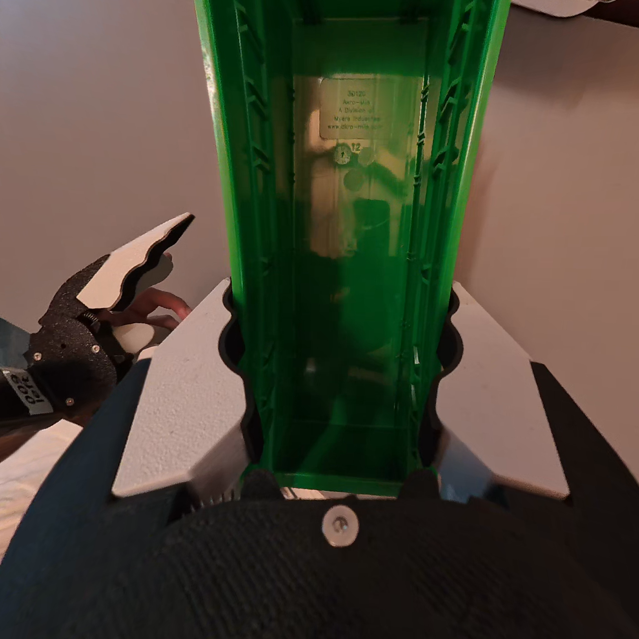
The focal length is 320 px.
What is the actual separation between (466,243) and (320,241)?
202 mm

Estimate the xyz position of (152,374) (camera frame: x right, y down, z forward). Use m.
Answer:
(-0.043, 0.014, 0.086)

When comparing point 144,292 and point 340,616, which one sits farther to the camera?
point 144,292

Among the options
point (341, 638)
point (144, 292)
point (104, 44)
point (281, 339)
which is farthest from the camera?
point (104, 44)

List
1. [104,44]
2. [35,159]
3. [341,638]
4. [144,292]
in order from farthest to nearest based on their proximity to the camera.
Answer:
[35,159]
[104,44]
[144,292]
[341,638]

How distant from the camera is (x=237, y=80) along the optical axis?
0.11 m

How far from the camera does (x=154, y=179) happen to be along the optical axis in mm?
417

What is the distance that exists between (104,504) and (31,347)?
0.25 m

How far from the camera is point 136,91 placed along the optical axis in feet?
1.29

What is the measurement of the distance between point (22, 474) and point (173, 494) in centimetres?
60.5

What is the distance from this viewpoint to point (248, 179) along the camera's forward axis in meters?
0.13

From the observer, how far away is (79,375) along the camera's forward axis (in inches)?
9.65

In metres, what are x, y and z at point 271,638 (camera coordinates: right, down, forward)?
(-0.006, 0.039, 0.042)

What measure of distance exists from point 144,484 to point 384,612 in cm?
4.6

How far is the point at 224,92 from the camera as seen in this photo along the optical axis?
4.16 inches

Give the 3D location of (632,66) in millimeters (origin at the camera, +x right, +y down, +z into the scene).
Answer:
(262, -213, 237)

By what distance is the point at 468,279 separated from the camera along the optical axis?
32.2 cm

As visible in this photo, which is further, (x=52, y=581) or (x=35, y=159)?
(x=35, y=159)

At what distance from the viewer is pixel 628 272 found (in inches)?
10.75

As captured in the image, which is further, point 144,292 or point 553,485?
point 144,292

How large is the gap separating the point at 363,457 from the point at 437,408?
12.9cm

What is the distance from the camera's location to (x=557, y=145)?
0.877 ft

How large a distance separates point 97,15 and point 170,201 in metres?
0.23
